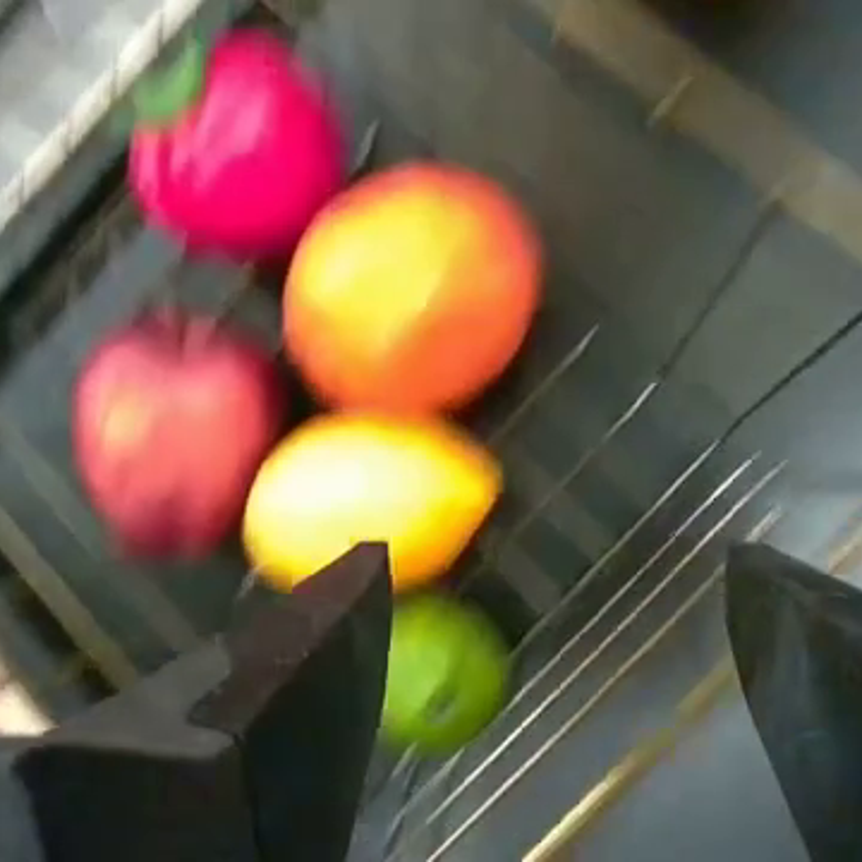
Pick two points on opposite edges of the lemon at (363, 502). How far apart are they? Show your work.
Real span ≈ 7.5 cm
Edge pixels: (247, 502), (494, 502)
Span in pixels = 494 - 247 = 247 px
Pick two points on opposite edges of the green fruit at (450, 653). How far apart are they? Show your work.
Real span ≈ 4.7 cm
Edge pixels: (439, 754), (457, 597)
Span in pixels = √((457 - 439)² + (754 - 597)²) = 158 px
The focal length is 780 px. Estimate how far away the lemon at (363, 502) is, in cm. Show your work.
Distance from the camera = focal length · real span / span in pixels = 780 · 7.5 / 247 = 23.7 cm
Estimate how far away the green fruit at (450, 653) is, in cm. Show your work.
Distance from the camera = focal length · real span / span in pixels = 780 · 4.7 / 158 = 23.2 cm
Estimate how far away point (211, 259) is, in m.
0.30
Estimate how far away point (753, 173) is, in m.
0.27
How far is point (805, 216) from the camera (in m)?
0.27
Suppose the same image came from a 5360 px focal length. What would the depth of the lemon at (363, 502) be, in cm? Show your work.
Distance from the camera = focal length · real span / span in pixels = 5360 · 7.5 / 247 = 162.8 cm
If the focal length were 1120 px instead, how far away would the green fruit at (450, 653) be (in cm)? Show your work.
Distance from the camera = focal length · real span / span in pixels = 1120 · 4.7 / 158 = 33.3 cm
